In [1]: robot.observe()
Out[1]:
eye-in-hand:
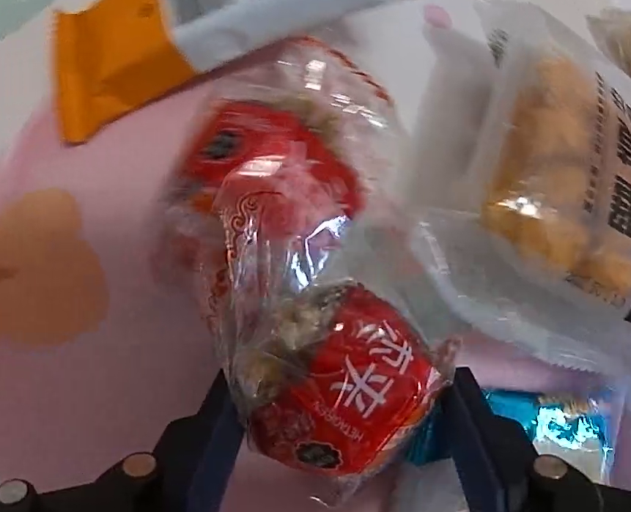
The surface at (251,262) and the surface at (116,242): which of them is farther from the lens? The surface at (116,242), it's more distant.
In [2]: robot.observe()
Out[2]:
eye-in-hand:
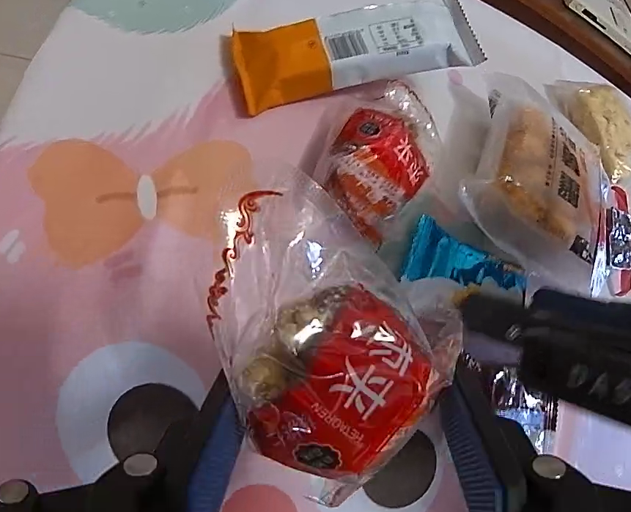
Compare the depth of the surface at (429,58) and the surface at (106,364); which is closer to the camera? The surface at (106,364) is in front.
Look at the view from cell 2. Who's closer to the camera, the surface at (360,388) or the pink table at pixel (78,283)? Pretty sure it's the surface at (360,388).
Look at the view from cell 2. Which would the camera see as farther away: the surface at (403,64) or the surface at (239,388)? Probably the surface at (403,64).
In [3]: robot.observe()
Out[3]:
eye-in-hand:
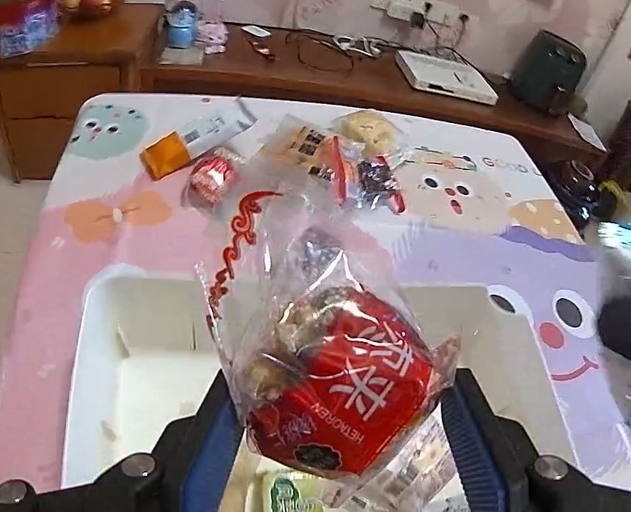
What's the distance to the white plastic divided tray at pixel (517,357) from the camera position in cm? It's roughly 31.7 cm from the lens.
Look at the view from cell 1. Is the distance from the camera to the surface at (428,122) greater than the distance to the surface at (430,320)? Yes
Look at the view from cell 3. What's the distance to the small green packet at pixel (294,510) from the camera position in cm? Roughly 25.7 cm from the viewpoint.
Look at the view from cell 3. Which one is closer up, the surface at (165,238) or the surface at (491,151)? I'd say the surface at (165,238).
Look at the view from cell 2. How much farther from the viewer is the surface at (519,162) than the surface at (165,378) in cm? My estimate is 3.6 cm.
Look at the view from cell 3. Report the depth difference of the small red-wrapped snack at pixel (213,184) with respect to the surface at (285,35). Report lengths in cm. Approximately -104.2 cm.
